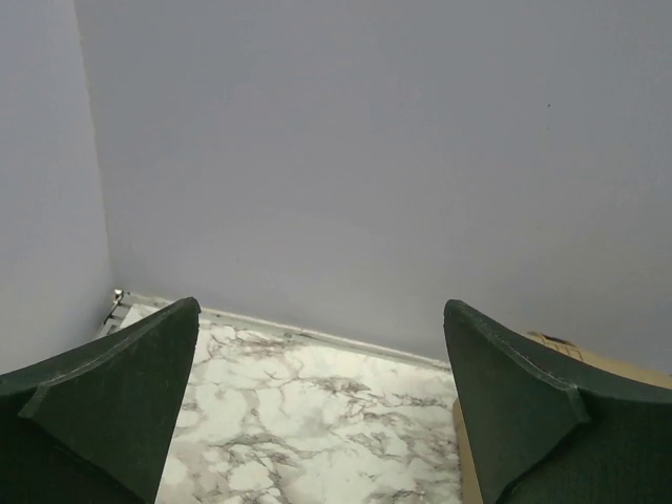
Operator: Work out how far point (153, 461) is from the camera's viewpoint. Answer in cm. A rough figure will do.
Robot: Looks like 11 centimeters.
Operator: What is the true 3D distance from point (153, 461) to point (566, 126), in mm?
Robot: Somewhere around 591 millimeters.
